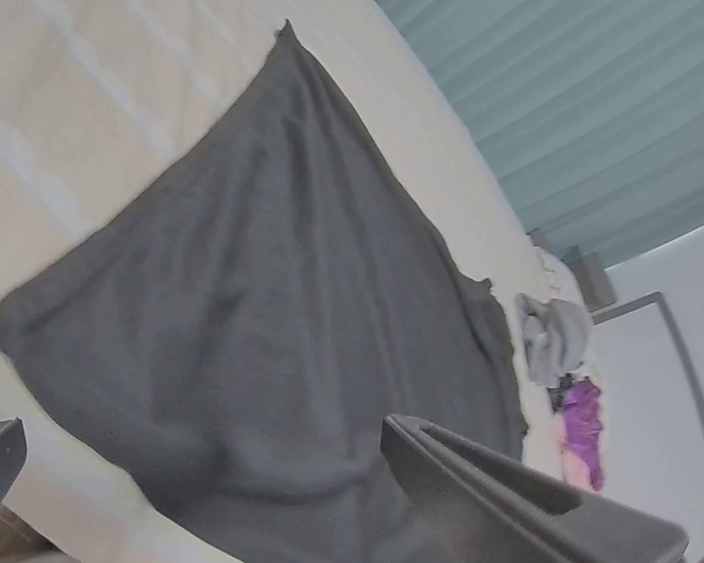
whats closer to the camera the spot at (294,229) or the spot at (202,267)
spot at (202,267)

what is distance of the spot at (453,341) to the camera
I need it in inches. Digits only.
16.8

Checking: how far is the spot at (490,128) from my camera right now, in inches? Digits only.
65.7

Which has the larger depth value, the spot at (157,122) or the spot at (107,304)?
spot at (157,122)

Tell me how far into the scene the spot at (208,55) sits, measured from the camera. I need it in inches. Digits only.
9.6

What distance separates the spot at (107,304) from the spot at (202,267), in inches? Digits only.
2.1

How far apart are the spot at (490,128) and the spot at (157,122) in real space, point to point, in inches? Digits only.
68.6

